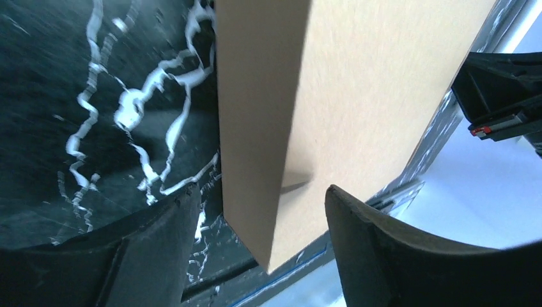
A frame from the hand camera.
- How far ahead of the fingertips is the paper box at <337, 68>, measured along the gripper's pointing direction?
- 0.016 m
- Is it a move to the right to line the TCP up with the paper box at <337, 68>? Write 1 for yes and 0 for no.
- 1
